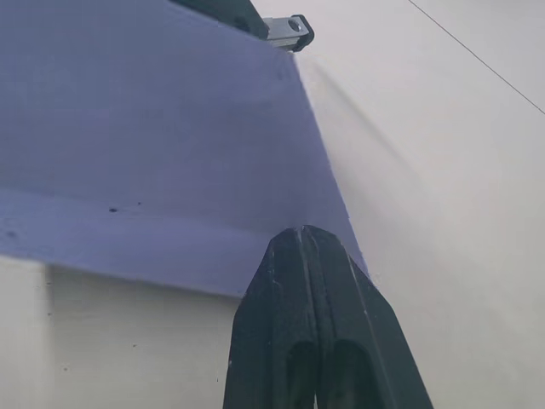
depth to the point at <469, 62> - 27.9cm
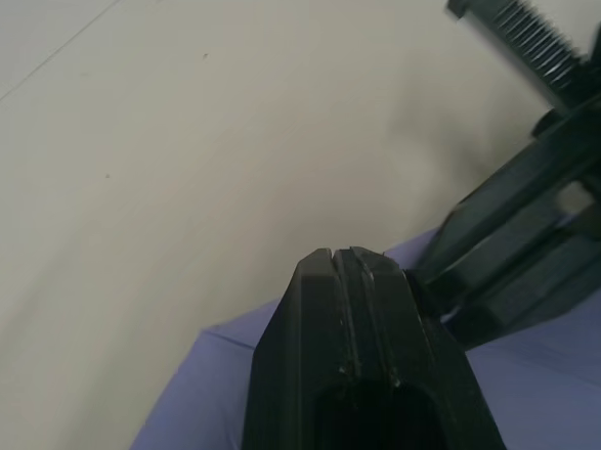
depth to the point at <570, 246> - 7.5cm
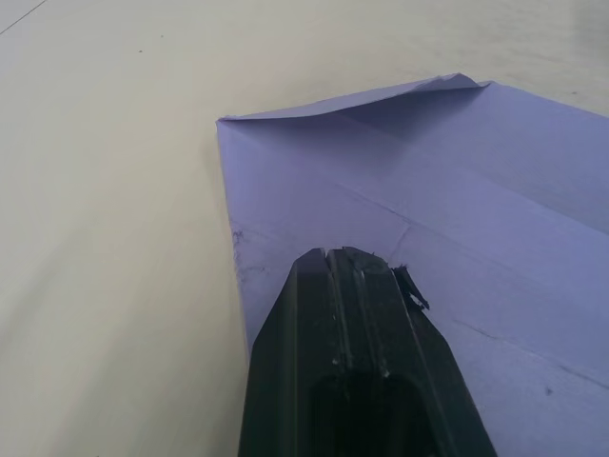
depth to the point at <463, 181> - 11.7cm
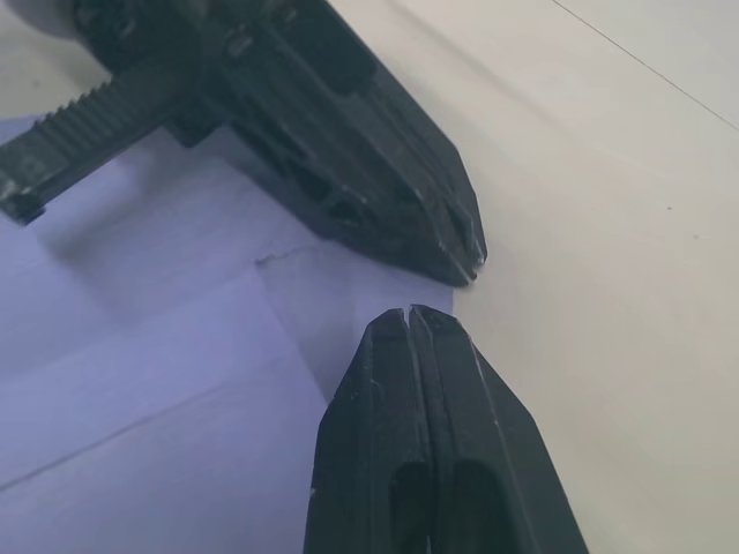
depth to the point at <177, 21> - 8.2cm
